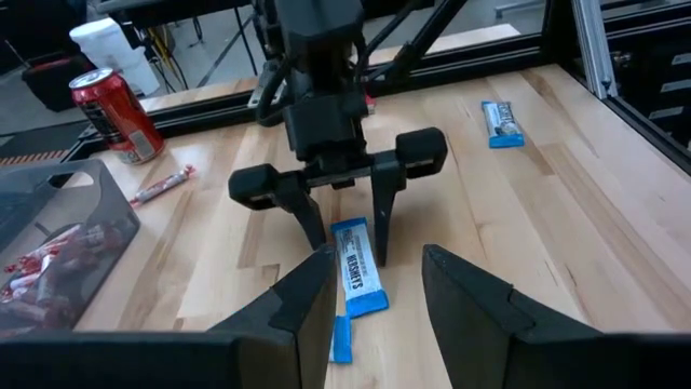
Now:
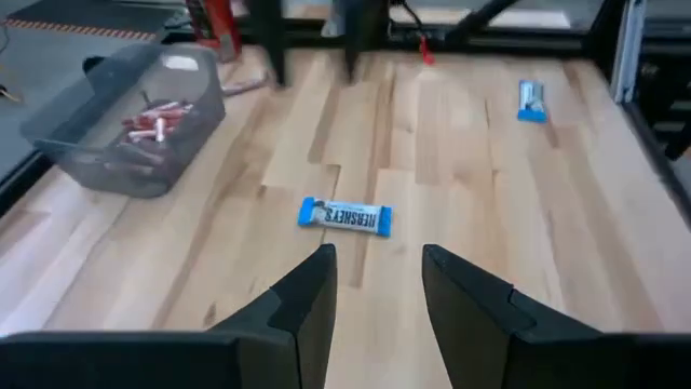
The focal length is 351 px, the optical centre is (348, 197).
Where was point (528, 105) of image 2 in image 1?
[499, 129]
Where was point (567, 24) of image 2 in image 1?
[514, 31]
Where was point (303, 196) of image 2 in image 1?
hidden
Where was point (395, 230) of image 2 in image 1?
[360, 350]
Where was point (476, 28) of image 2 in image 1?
[416, 59]
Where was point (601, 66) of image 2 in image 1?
[567, 68]
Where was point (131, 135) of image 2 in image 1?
[13, 285]
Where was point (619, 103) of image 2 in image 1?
[605, 99]
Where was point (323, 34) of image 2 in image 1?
[250, 105]
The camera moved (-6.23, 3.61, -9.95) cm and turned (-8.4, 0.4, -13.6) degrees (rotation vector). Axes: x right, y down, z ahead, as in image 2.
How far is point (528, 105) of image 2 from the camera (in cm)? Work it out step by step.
Match in image 1: (499, 129)
Lens distortion: small
With the camera's turn undone = (499, 129) rotated by (8.4, -0.4, 13.6) degrees = (519, 113)
Parallax in x = 519 - 528 = -9 px, too small to triangulate
Depth ≈ 47.5 cm
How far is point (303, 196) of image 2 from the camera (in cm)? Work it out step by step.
Match in image 1: hidden, so can't triangulate
Depth ≈ 39.2 cm
